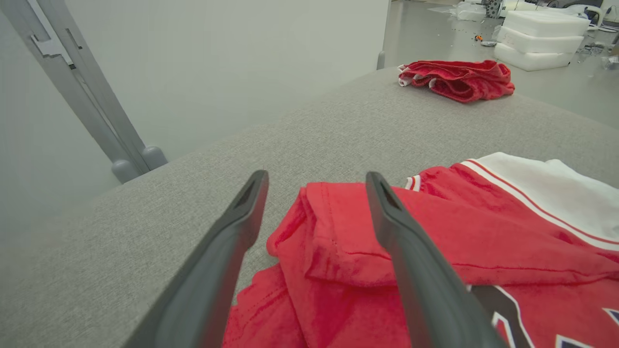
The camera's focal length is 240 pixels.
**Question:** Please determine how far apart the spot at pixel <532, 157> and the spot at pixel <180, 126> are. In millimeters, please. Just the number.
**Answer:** 666

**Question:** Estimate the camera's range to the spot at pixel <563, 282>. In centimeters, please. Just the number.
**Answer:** 13.9

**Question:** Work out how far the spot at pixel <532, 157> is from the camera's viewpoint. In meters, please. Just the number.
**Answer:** 0.268

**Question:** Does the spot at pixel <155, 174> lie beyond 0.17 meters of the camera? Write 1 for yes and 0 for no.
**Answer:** 1

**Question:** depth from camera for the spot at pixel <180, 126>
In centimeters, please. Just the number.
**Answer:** 57.9

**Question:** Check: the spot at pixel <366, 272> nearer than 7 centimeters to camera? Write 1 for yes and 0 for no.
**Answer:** 0

